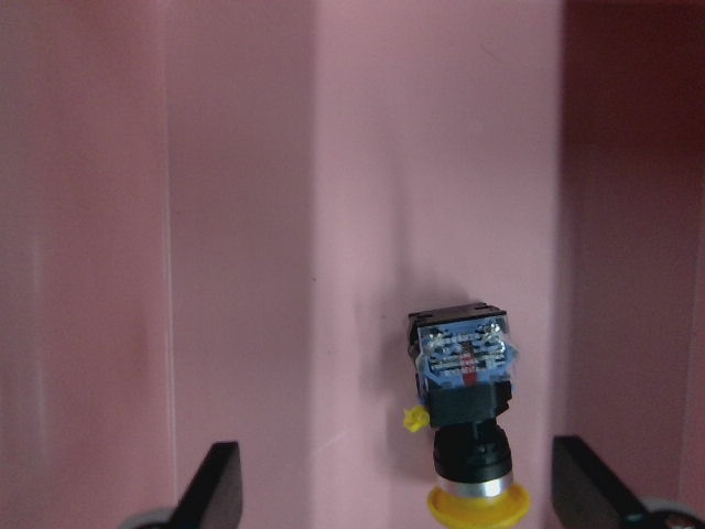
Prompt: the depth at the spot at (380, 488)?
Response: 216 mm

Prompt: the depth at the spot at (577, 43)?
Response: 199 mm

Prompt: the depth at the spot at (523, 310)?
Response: 211 mm

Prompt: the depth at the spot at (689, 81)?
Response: 202 mm

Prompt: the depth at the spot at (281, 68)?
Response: 195 mm

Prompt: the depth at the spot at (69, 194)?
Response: 138 mm

